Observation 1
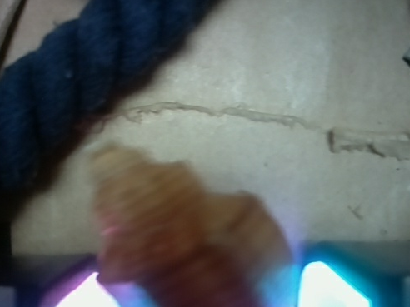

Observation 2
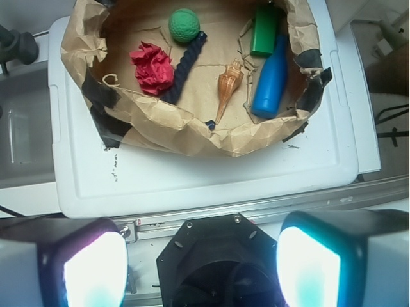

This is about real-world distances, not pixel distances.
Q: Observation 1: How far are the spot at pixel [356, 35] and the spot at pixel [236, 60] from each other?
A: 30 millimetres
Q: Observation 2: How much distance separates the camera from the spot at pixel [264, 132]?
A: 183 millimetres
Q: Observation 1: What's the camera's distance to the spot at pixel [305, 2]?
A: 65 millimetres
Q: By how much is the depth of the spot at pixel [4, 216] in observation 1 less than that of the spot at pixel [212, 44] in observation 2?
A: 223 millimetres
